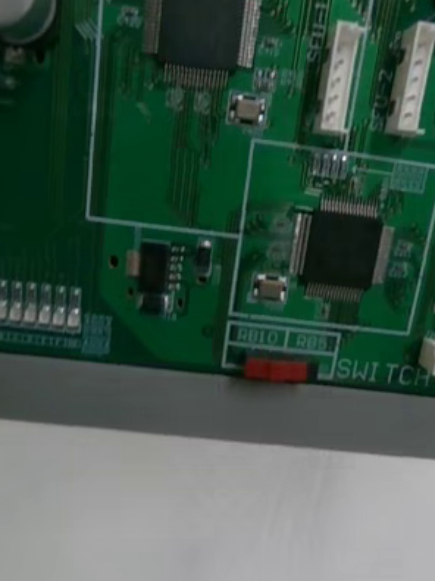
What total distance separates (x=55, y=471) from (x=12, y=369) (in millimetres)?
173

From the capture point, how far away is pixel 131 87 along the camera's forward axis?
75 millimetres

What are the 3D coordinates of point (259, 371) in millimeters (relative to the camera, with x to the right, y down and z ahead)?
(6, 11, 78)

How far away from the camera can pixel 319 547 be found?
24.5cm

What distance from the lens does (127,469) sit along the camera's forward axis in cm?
23.8

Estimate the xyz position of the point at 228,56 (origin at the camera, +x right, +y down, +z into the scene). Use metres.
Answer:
(0.001, -0.029, 0.074)

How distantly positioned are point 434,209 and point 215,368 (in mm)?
38

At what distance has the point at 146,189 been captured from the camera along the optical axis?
0.255 feet

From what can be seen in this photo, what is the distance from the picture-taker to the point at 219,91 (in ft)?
0.25

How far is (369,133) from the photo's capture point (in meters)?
0.08

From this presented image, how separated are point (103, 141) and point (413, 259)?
0.147 feet

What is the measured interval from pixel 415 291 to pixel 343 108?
27 millimetres

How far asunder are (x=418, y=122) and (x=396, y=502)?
0.681 ft

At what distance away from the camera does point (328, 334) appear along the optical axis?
3.26 inches

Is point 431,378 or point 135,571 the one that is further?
point 135,571

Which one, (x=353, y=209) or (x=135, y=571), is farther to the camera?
(x=135, y=571)

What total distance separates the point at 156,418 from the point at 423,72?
59 mm

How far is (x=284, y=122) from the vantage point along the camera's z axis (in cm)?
7.7

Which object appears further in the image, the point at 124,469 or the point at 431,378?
the point at 124,469

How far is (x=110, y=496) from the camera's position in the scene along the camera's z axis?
24.1 cm

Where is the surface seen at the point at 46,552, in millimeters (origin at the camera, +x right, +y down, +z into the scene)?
(-76, 116, 245)
